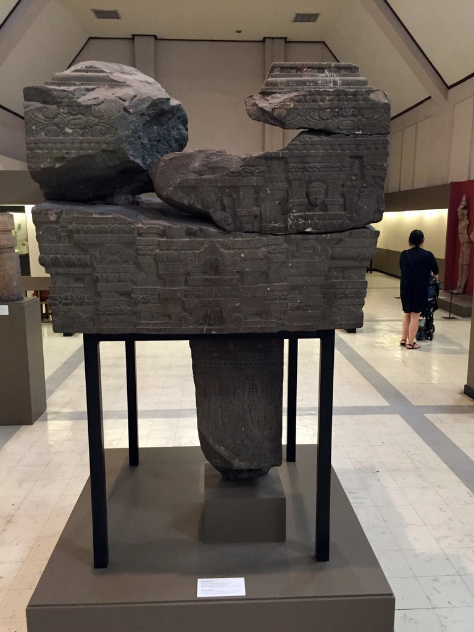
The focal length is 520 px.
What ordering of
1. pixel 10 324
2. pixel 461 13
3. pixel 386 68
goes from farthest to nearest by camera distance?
pixel 386 68, pixel 461 13, pixel 10 324

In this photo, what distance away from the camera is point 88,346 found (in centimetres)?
232

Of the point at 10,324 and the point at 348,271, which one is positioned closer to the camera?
the point at 348,271

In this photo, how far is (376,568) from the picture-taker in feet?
8.06

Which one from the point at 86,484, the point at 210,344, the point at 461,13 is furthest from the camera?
the point at 461,13

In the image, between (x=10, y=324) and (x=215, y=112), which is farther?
(x=215, y=112)

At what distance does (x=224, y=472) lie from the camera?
9.33ft

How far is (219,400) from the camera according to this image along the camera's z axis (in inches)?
107

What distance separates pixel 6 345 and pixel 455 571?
3.85m

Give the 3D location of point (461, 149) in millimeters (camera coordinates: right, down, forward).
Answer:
(4509, -3346, 10328)

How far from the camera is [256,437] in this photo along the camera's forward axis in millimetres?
2736

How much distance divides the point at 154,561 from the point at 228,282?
1425mm

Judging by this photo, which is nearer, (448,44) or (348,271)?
(348,271)

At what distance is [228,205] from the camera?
2.21 metres

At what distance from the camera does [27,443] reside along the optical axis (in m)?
4.29

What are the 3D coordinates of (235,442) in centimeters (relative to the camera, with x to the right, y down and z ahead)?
(-1, 67, 273)

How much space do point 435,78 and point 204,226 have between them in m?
10.1

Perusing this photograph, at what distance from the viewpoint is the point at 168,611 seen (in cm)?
226

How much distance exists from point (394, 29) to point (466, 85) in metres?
1.74

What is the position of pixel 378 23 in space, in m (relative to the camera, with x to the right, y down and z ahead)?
(2.57, -5.31, 9.37)

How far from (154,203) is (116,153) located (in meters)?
0.48

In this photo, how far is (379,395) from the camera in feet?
17.4

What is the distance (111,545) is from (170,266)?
1.51m
